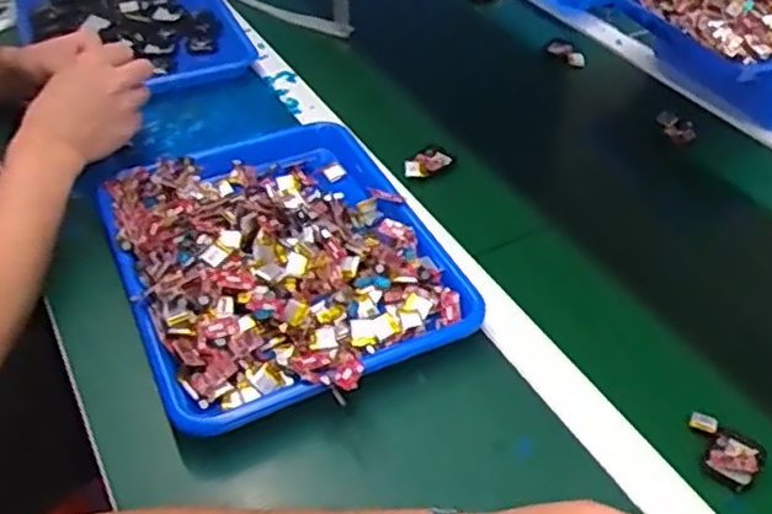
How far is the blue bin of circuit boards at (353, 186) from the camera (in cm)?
66.8
